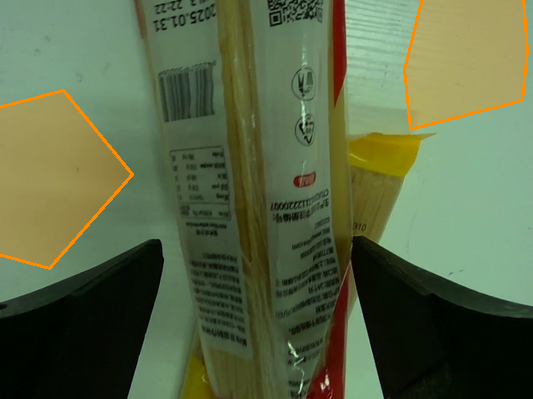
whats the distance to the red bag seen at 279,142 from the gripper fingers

2.1 in, roughly.

